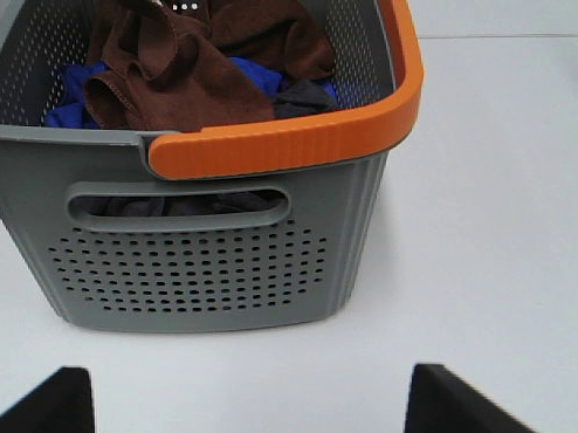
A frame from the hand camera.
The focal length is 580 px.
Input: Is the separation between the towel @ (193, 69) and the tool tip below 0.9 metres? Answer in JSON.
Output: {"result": true}
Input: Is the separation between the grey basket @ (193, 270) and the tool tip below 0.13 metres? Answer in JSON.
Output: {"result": false}
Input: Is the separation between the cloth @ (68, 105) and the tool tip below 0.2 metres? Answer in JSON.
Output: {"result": false}
